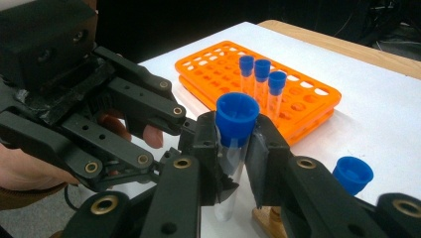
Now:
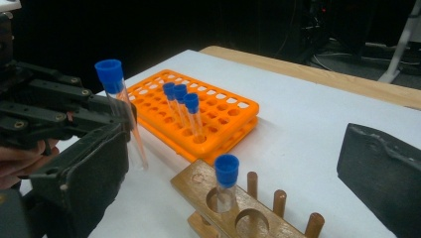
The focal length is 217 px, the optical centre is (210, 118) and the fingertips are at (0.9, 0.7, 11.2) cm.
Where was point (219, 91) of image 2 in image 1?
[292, 72]
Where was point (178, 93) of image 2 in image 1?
[260, 70]
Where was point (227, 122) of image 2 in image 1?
[303, 109]
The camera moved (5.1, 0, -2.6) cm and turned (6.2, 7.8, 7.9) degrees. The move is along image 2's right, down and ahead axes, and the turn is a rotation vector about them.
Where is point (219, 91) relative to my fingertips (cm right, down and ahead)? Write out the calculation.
Same point in image 1: (292, 72)
Lens distortion: small
Without the rotation = (292, 72) rotated by (-6.2, -7.8, -7.9) degrees = (254, 89)
Disparity in x = 254 - 219 = 35 px
Pixels from centre = 254 - 210 = 44 px
Depth = (focal length · move right - pixels from centre · move ahead) / disparity = (217 · 5.1 - 44 · (-2.6)) / 35 = (1106.7 - (-114.4)) / 35 = 1221.1 / 35 = 34.9 cm
Right of the camera ≈ 1.6 cm
Down from the camera ≈ -4.4 cm
Offset = (right, down, depth) - fingertips = (1.6, -4.4, 34.9) - (0.9, 0.7, 11.2) = (0.7, -5.1, 23.7) cm
Between the fingers? no
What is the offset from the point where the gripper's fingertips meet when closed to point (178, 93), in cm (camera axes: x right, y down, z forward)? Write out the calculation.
Same point in image 1: (260, 70)
Lens distortion: small
Without the rotation = (260, 70) rotated by (-6.2, -7.8, -7.9) degrees = (224, 91)
Disparity in x = 224 - 178 = 46 px
Pixels from centre = 224 - 210 = 14 px
Depth = (focal length · move right - pixels from centre · move ahead) / disparity = (217 · 5.1 - 14 · (-2.6)) / 46 = (1106.7 - (-36.4)) / 46 = 1143.1 / 46 = 24.8 cm
Right of the camera = (x - centre x) · depth / focal length = (178 - 210) · 24.8 / 217 = -3.7 cm
Down from the camera = (y - centre y) · depth / focal length = (93 - 118) · 24.8 / 217 = -2.9 cm
Offset = (right, down, depth) - fingertips = (-3.7, -2.9, 24.8) - (0.9, 0.7, 11.2) = (-4.6, -3.6, 13.6) cm
Between the fingers? no
